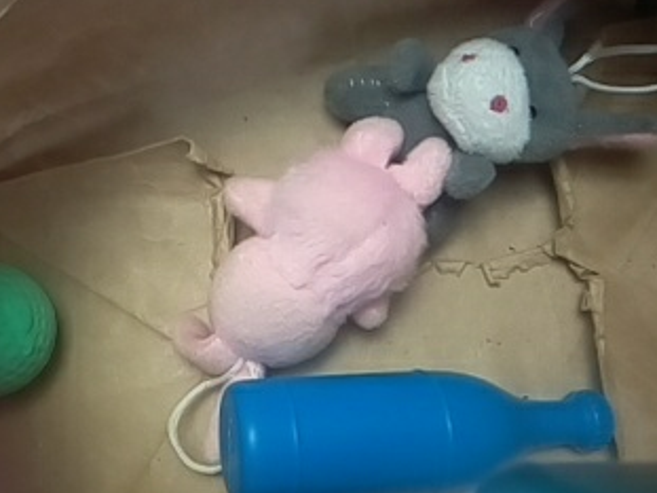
How far from the camera would you say pixel 632,356 is? Give it in cm. Roughly is fine. Answer: ~22cm
How far from the camera would you say pixel 554,17 is? Give it in cm. Roughly is fine. Answer: ~21cm
How far from the camera would you say pixel 195,326 is? Give it in cm. Roughly is fine. Answer: ~20cm
